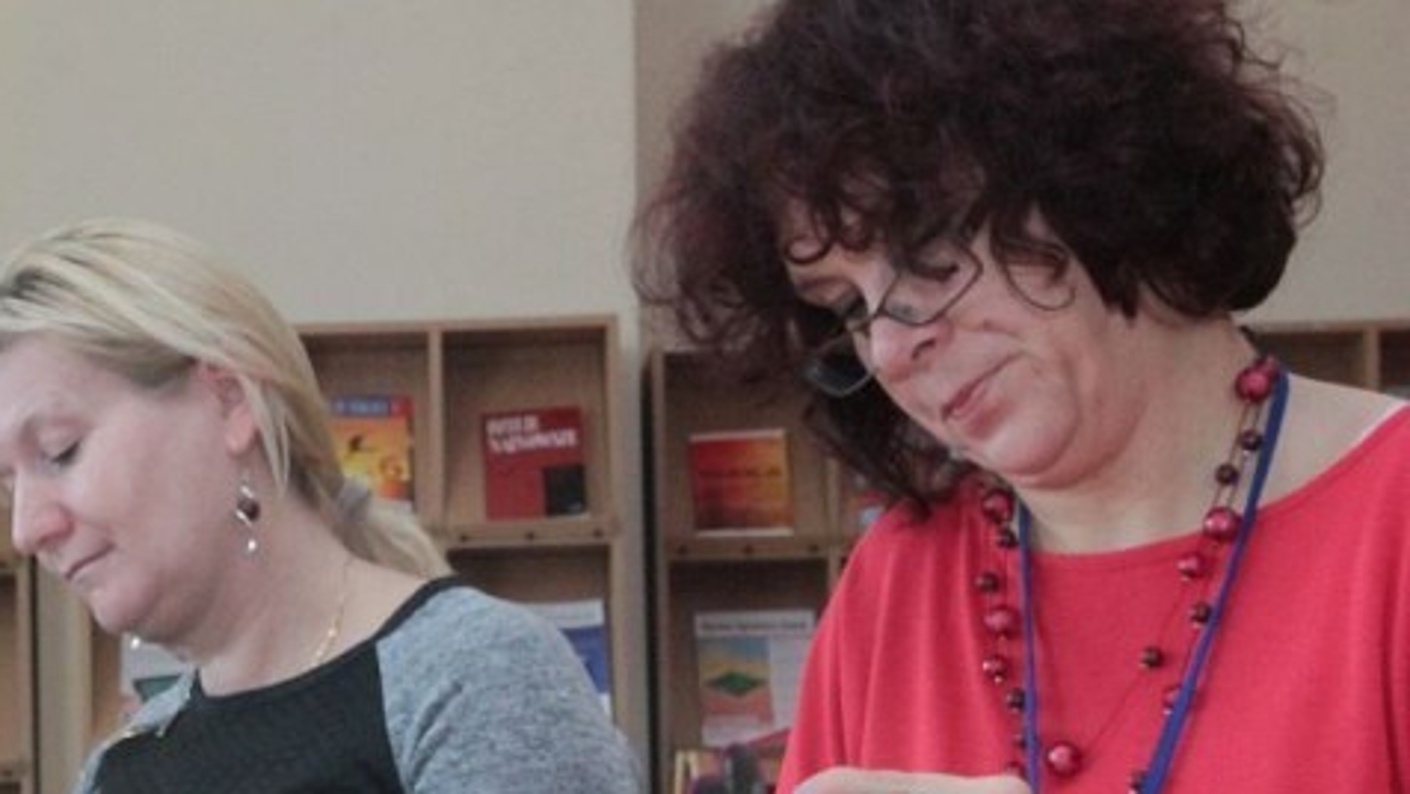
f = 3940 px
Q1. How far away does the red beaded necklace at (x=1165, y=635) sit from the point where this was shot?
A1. 166.0 cm

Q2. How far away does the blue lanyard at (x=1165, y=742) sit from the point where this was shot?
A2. 162.2 cm

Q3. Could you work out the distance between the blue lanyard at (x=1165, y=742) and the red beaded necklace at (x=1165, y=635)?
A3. 6.0 cm

